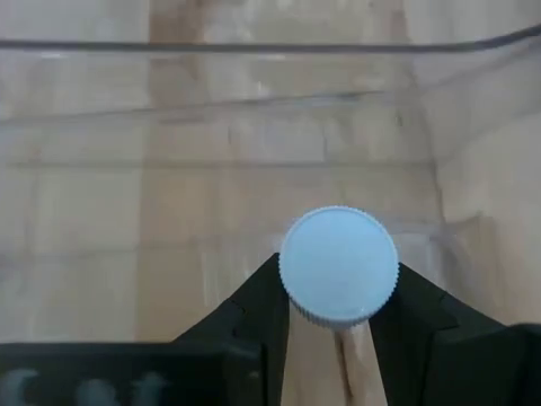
How far from the camera would you say point <107, 124> is? 171 millimetres
From the camera, how far is point <102, 33>? 186 millimetres
Quick one: depth of point <30, 166>? 163 millimetres
Which sits in front relative to the camera, point <395, 331> or point <173, 80>? point <395, 331>
Work out how far point <29, 309> is from the camera's viewpoint. 145 millimetres
What's the distance to point <377, 298> from the camera position? 75 millimetres
Calculate the distance from point <107, 124> to point <173, 80>. 38 millimetres
Compute the norm of the vector from point <102, 33> to point <29, 309>. 135 millimetres
